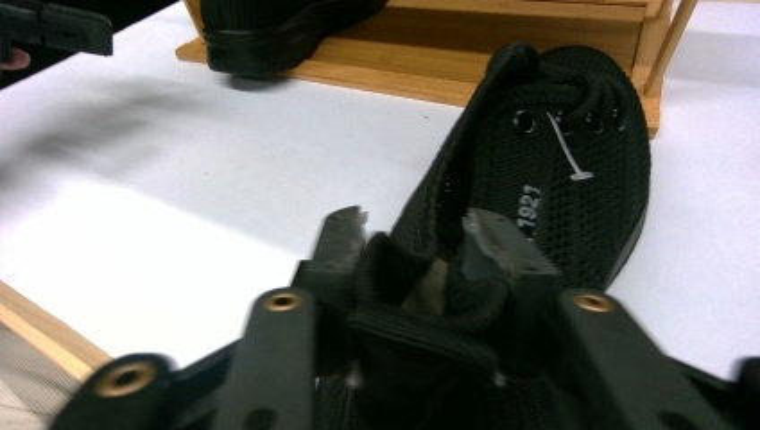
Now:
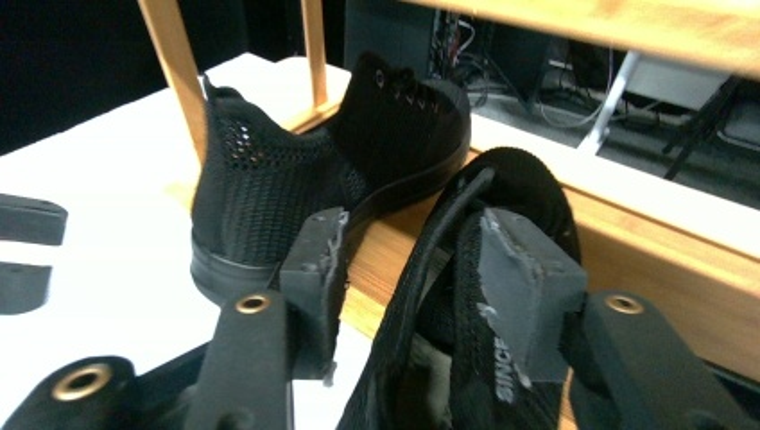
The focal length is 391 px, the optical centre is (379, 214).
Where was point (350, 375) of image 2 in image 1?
[317, 96]
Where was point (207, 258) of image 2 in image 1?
[216, 37]
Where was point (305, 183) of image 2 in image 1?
out of view
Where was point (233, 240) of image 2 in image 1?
[230, 14]
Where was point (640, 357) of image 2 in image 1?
on the gripper
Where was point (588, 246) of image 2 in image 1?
[472, 19]
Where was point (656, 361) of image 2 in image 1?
on the gripper
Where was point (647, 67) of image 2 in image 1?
out of view
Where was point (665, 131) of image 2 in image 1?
hidden
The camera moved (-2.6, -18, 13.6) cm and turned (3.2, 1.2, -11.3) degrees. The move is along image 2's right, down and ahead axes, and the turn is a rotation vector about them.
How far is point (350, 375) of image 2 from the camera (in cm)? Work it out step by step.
Same point in image 1: (317, 96)
Lens distortion: small
With the camera's turn undone = (317, 96) rotated by (-3.2, -1.2, 11.3) degrees = (332, 109)
Parallax in y = 109 - 375 = -266 px
Pixels from centre = 109 - 214 = -105 px
Depth = (focal length × move down - pixels from centre × move ahead) / parallax = (391 × (-18) - (-105) × 13.6) / (-266) = (-7038 - (-1428)) / (-266) = -5610 / (-266) = 21.1 cm
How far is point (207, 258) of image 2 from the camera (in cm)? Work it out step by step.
Same point in image 1: (216, 37)
Lens distortion: small
With the camera's turn undone = (216, 37) rotated by (-3.2, -1.2, 11.3) degrees = (246, 33)
Parallax in y = 33 - 258 = -225 px
Pixels from centre = 33 - 214 = -181 px
Depth = (focal length × move down - pixels from centre × move ahead) / parallax = (391 × (-18) - (-181) × 13.6) / (-225) = (-7038 - (-2461.6)) / (-225) = -4576.4 / (-225) = 20.3 cm
